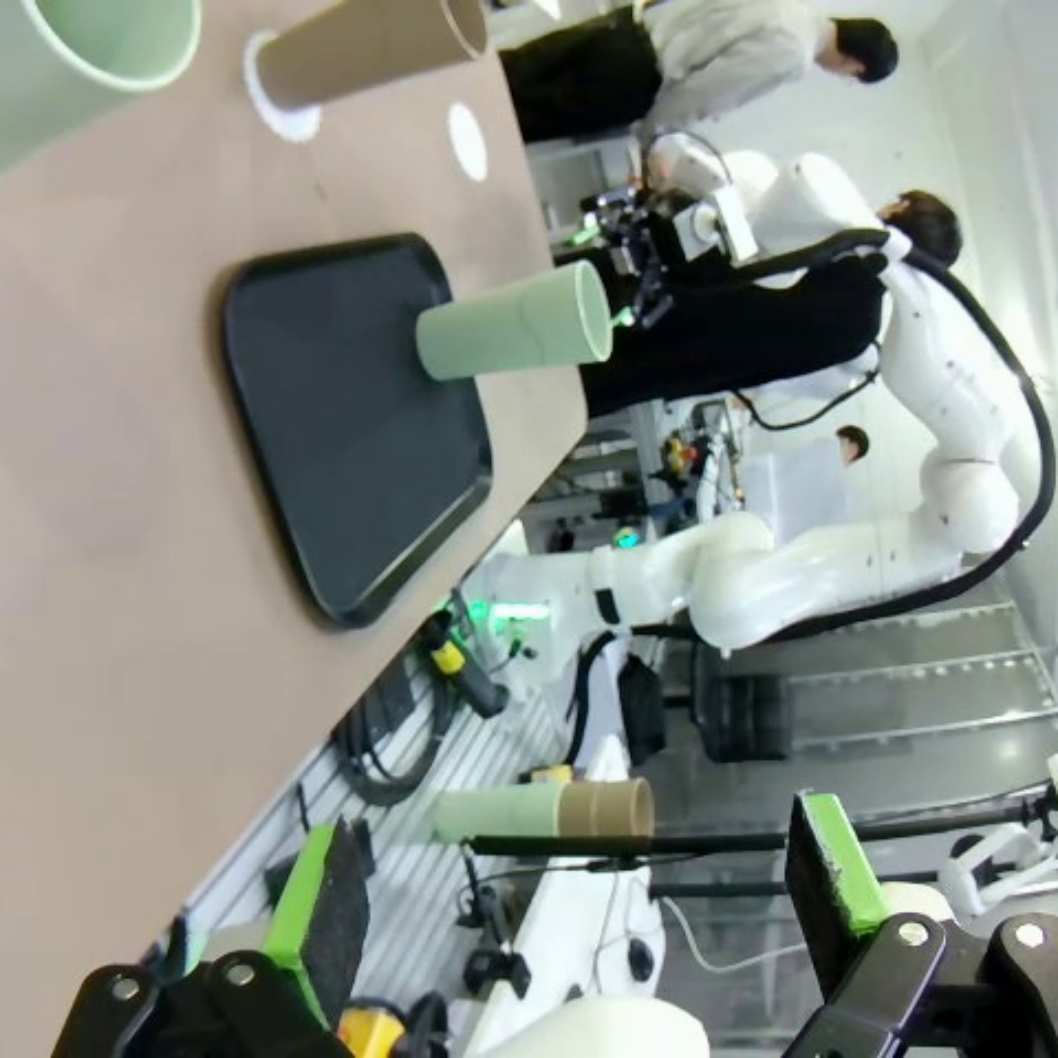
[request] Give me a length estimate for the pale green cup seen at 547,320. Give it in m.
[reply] About 0.17 m.
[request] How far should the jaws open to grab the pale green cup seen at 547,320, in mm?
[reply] I'd estimate 72 mm.
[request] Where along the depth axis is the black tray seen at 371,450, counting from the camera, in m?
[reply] 0.61 m or so.
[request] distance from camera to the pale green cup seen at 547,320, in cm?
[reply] Around 64 cm.
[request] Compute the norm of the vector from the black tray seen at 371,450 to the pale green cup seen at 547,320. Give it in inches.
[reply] Approximately 7 in.
